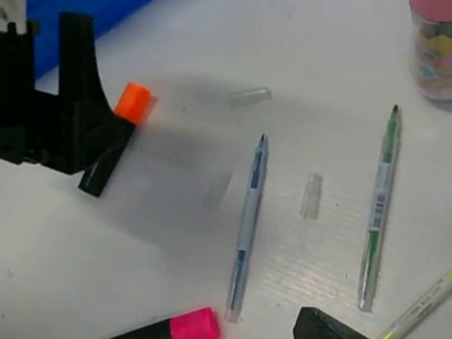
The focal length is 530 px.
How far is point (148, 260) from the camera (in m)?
0.434
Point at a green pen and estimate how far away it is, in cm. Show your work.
Pixel: (382, 193)
Edge pixels: (362, 309), (397, 105)
Size in pixels = √((397 - 362)² + (309 - 105)²) = 207 px
Real size ≈ 14.4 cm
Distance = focal length · real size / size in pixels = 530 · 14.4 / 207 = 36.9 cm
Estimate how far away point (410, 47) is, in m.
0.375
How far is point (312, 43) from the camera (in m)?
0.410
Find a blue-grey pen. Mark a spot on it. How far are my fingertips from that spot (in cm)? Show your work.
Where the fingertips would meet: at (141, 318), depth ≈ 14.9 cm
Blue-grey pen: at (260, 163), depth ≈ 40.6 cm
Ahead = object depth - fingertip depth = 40.6 - 14.9 = 25.7 cm
Right of the fingertips ≈ 8.1 cm
Down from the fingertips ≈ -8.6 cm
Distance = √(ahead² + right² + down²) = √(25.7² + 8.1² + (-8.6)²) = 28.3 cm
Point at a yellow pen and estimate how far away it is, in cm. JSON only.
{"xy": [433, 297], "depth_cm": 32.6}
